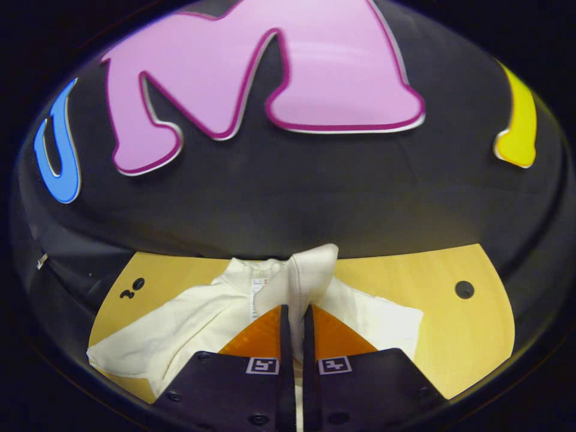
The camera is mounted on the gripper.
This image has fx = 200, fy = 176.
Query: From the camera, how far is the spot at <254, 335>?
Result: It's 0.09 m away.
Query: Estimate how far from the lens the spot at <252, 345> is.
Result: 0.08 m, roughly.
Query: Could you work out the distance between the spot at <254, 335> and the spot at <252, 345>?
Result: Straight line: 0.01 m.
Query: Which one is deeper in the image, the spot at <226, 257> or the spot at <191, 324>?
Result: It's the spot at <226, 257>.
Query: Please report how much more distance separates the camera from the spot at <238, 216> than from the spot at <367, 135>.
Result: The spot at <238, 216> is 0.12 m farther back.
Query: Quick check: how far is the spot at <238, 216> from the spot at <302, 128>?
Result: That's roughly 0.18 m.
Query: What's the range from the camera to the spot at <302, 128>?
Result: About 0.16 m from the camera.
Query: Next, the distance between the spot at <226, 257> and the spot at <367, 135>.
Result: Roughly 0.42 m.
